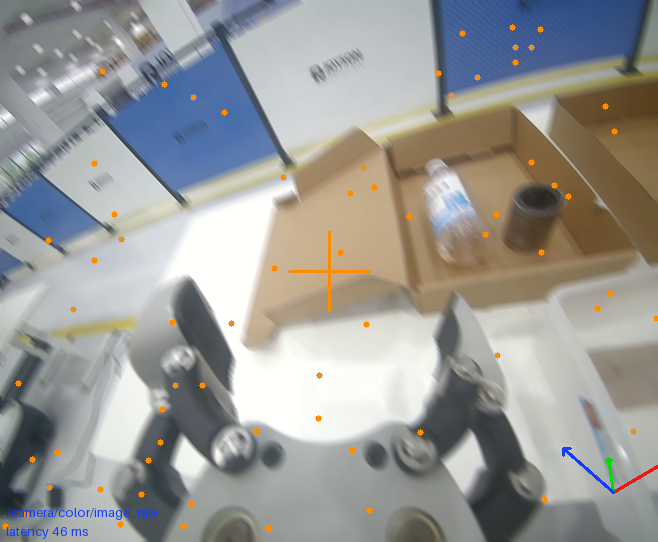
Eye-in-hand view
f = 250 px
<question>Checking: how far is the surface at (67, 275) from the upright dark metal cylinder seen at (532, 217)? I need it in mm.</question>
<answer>4928 millimeters</answer>
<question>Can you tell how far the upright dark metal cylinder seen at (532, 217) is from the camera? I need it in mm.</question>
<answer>263 millimeters</answer>
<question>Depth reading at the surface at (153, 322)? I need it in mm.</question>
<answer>96 millimeters</answer>
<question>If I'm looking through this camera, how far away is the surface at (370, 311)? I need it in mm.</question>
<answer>344 millimeters</answer>
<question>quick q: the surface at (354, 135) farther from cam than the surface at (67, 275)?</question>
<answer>No</answer>
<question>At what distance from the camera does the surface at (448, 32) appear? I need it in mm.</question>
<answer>1596 millimeters</answer>
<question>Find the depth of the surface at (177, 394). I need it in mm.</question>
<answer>74 millimeters</answer>
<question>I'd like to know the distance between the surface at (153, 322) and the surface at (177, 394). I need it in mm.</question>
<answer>37 millimeters</answer>
